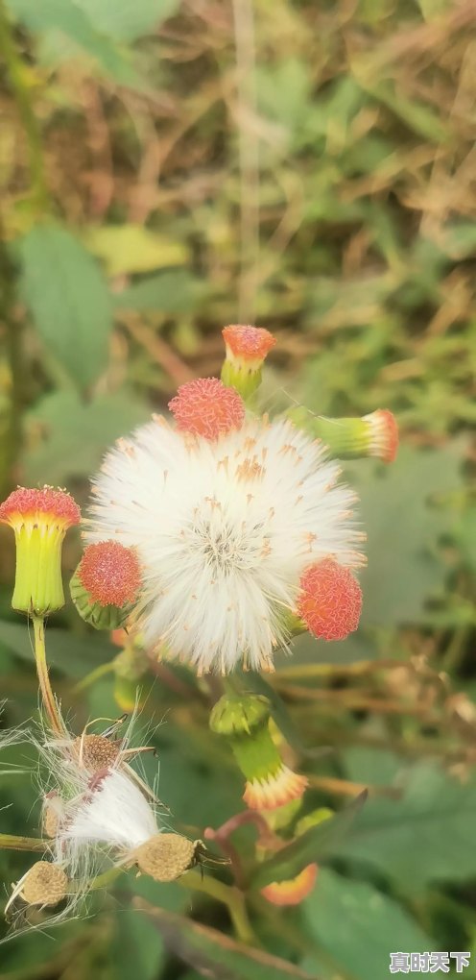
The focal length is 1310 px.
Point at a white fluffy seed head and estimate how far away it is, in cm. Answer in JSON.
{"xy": [223, 533], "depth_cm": 13.0}
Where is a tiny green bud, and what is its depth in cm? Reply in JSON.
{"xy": [239, 715], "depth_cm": 13.0}
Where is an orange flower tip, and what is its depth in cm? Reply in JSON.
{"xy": [329, 600], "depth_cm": 12.2}
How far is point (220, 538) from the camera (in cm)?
13.0
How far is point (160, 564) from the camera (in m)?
0.130
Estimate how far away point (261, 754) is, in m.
0.132
